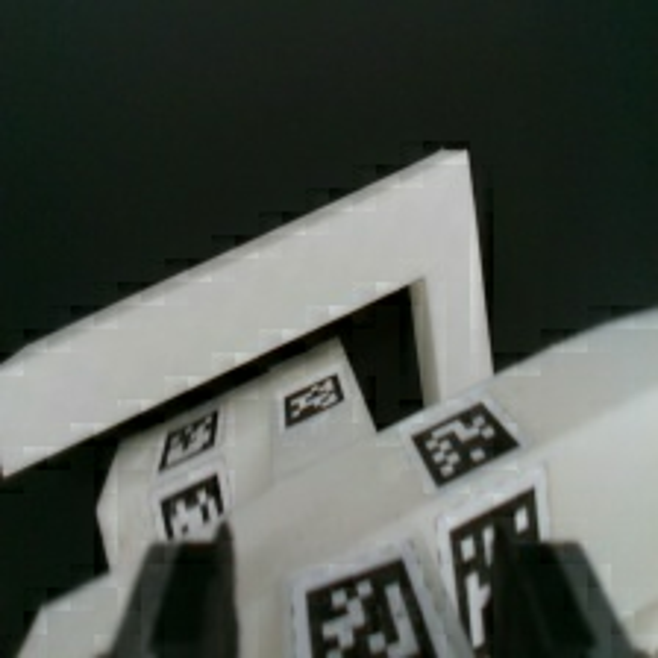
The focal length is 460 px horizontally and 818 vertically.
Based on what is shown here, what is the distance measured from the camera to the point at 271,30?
0.17 metres

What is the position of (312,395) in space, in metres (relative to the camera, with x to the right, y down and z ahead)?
(-0.007, 0.013, 0.148)

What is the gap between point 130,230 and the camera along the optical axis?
0.583 ft

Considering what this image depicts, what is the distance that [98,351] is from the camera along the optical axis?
0.13 m

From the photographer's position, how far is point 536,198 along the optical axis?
19.0 centimetres

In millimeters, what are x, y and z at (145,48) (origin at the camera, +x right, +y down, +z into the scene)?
(-69, -57, 170)

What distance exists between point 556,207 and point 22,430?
19.4 centimetres

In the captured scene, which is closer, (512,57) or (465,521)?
(465,521)

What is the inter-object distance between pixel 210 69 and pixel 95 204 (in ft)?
0.17

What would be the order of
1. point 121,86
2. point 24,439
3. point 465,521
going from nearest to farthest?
1. point 465,521
2. point 24,439
3. point 121,86

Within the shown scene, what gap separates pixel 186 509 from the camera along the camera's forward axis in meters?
0.13

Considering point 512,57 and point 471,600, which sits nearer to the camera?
point 471,600

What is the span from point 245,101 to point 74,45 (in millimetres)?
61

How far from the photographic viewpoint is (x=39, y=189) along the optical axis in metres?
0.17

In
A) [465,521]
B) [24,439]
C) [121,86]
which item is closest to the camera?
[465,521]

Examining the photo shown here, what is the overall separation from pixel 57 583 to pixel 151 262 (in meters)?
0.09

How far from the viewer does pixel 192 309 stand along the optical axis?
142mm

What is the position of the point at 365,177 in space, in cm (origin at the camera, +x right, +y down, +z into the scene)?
(1.3, -3.2, 18.3)

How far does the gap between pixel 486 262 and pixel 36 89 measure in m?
0.17

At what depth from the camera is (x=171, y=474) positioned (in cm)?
13.1

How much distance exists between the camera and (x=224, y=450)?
140 mm

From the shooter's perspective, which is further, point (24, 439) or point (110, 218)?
point (110, 218)

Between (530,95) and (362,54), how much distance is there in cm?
6.8
